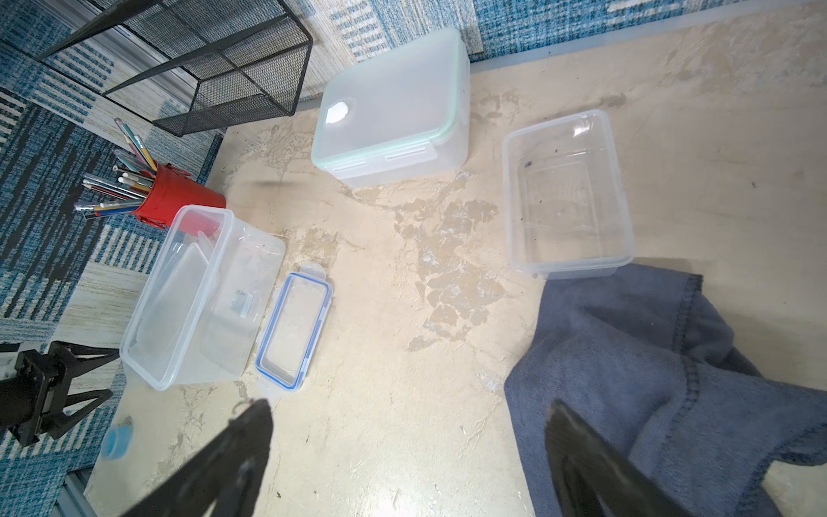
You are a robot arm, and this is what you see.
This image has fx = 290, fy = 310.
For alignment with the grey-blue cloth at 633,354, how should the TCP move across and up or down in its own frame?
Right 0.133 metres, then down 0.039 metres.
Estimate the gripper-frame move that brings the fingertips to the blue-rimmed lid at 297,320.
Left 0.157 metres, then down 0.166 metres, then forward 0.259 metres.
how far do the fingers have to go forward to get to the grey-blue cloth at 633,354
0.069 metres.
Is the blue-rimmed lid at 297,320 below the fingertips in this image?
No.
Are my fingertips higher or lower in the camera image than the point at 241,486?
Higher.
